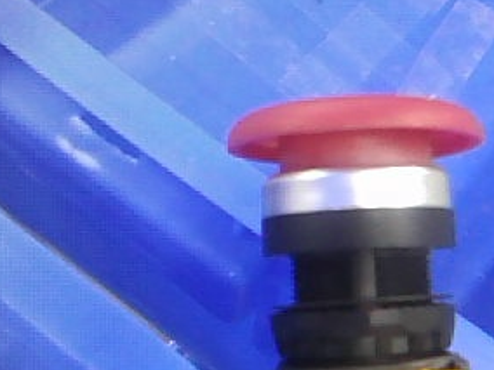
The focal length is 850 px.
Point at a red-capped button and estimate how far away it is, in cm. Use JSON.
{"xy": [380, 129], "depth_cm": 10.7}
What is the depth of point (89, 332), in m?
0.194
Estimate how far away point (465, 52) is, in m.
0.481
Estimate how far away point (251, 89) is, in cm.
42.3
